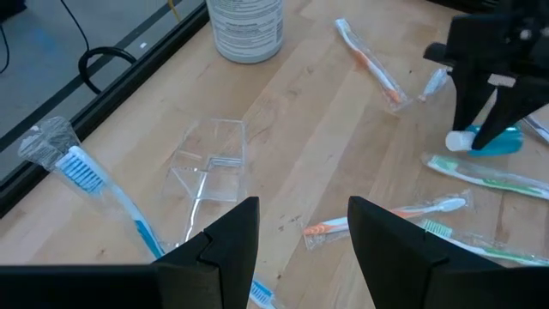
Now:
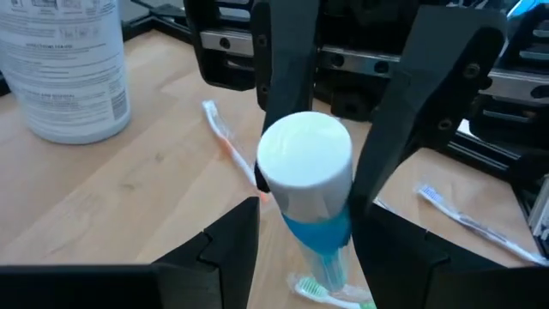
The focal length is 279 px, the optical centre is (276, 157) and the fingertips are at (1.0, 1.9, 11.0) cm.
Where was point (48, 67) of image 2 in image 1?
[244, 3]
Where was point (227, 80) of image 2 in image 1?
out of view
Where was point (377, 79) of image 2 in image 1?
out of view
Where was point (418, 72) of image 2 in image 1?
out of view
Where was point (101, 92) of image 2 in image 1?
[272, 19]
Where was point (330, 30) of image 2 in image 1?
out of view
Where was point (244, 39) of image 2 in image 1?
out of view
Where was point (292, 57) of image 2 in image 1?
out of view
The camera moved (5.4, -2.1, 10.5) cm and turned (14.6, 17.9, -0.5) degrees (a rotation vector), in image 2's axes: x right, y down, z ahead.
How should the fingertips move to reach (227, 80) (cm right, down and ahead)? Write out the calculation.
In image 1: out of view, so can't triangulate
Depth ≈ 16.9 cm
Right of the camera = (x − centre x) × depth / focal length = (227 − 276) × 16.9 / 279 = -3.0 cm
Down from the camera = (y − centre y) × depth / focal length = (80 − 157) × 16.9 / 279 = -4.7 cm
Offset = (right, down, depth) − fingertips = (-3.0, -4.7, 16.9) − (1.0, 1.9, 11.0) = (-4.0, -6.6, 5.9) cm
Between the fingers? no
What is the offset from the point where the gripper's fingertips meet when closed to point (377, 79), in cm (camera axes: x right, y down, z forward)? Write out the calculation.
In image 1: out of view, so can't triangulate
Depth ≈ 13.3 cm
Right of the camera = (x − centre x) × depth / focal length = (377 − 276) × 13.3 / 279 = 4.8 cm
Down from the camera = (y − centre y) × depth / focal length = (79 − 157) × 13.3 / 279 = -3.7 cm
Offset = (right, down, depth) − fingertips = (4.8, -3.7, 13.3) − (1.0, 1.9, 11.0) = (3.8, -5.6, 2.3) cm
Between the fingers? no
